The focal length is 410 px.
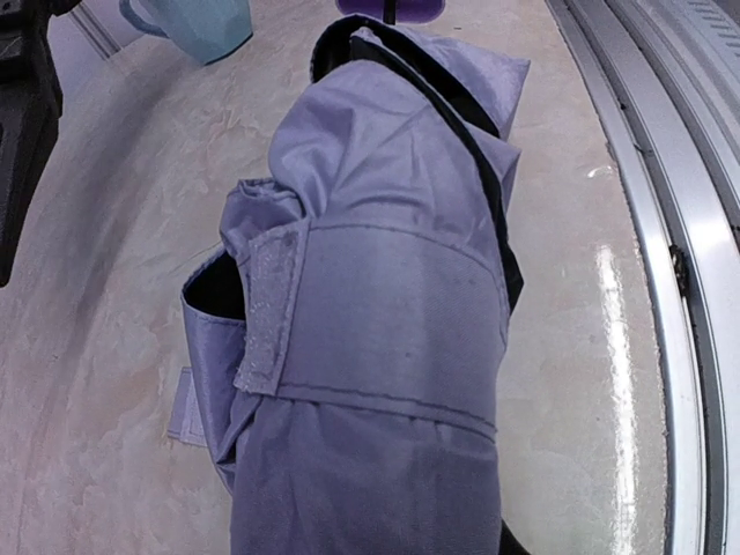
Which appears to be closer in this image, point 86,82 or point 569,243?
point 569,243

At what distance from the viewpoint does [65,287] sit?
0.743ft

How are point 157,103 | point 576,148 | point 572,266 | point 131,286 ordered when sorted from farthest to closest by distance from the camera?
point 157,103 > point 131,286 > point 576,148 > point 572,266

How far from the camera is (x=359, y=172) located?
0.069m

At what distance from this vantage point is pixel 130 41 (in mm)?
626

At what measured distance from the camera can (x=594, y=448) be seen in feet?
0.314

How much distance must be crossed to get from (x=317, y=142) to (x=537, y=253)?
8.8 centimetres

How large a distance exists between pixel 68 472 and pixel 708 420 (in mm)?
267

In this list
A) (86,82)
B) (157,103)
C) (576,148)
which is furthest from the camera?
(86,82)

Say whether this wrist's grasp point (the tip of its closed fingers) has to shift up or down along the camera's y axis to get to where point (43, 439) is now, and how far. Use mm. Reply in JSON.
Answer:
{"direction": "down", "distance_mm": 42}

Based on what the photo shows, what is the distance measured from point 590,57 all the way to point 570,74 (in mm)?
21

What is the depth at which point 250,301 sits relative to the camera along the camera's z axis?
0.074m

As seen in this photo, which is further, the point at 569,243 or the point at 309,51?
the point at 309,51

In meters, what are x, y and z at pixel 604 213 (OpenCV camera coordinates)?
(0.083, -0.023, 0.128)

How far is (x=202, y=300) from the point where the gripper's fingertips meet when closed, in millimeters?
63

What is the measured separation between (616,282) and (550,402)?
0.045 m

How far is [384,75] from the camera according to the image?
0.256 feet

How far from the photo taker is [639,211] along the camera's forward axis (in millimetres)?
123

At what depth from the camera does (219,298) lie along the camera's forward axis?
99 mm

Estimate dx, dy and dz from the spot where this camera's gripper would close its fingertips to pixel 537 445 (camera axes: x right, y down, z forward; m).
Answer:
(0.045, -0.004, 0.008)

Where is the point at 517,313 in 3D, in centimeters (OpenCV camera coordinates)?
(4.6, 1.1, 12.3)

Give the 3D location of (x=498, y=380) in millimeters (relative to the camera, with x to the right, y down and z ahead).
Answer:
(38, 31, 115)

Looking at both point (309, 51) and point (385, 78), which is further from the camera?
point (309, 51)

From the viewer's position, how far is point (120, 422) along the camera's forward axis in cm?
15.5

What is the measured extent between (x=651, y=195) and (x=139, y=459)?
230mm

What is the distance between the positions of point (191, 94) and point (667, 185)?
334 mm

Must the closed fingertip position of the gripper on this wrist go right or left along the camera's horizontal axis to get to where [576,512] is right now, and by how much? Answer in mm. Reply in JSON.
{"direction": "right", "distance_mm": 55}
